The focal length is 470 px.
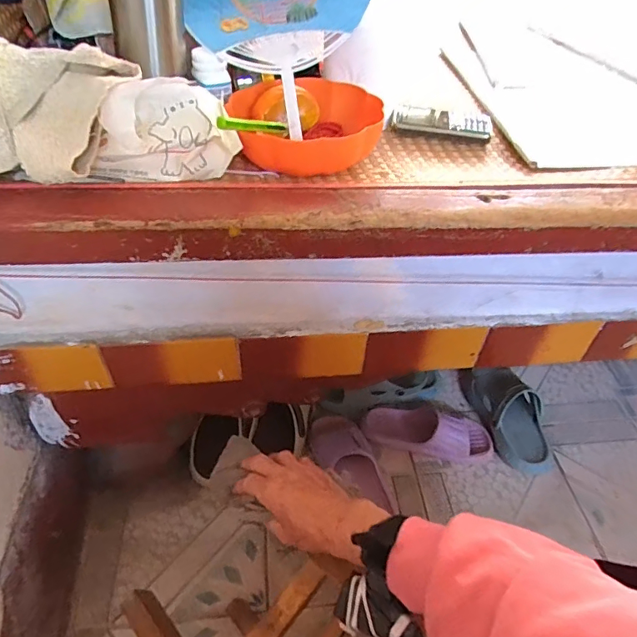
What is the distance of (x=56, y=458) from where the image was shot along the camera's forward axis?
69.9 centimetres

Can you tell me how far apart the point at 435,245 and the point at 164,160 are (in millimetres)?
280

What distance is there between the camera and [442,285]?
538mm

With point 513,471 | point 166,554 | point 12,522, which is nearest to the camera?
point 12,522

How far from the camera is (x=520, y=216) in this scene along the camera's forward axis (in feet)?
1.482

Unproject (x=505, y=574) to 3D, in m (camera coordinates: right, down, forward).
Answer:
(0.123, 0.168, 0.312)

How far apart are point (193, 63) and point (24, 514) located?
59.2 centimetres

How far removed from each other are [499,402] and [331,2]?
0.776 m

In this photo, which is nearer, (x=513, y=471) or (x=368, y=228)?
(x=368, y=228)

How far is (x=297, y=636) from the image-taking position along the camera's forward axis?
28.34 inches

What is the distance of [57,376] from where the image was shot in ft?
1.741

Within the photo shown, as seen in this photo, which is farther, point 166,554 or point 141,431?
point 166,554

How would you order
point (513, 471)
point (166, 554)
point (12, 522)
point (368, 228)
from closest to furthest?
1. point (368, 228)
2. point (12, 522)
3. point (166, 554)
4. point (513, 471)

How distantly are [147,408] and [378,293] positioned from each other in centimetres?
32.4

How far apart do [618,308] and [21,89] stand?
0.695m

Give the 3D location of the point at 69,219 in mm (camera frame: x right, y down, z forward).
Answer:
(-217, -86, 415)

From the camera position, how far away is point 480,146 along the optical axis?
57.9 cm

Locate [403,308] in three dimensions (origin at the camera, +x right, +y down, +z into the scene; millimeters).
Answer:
(99, -12, 554)

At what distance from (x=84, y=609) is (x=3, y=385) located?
1.341 feet

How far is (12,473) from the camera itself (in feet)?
1.950

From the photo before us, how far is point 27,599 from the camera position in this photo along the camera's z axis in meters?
0.596

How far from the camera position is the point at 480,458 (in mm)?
927
